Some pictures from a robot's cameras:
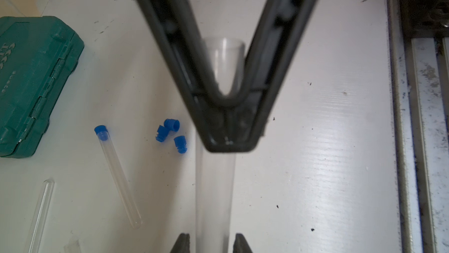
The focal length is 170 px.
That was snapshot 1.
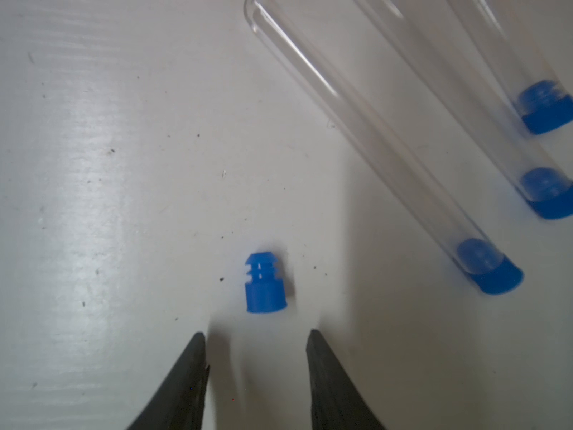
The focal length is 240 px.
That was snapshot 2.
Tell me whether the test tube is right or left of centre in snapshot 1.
Left.
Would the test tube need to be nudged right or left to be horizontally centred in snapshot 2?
Left.
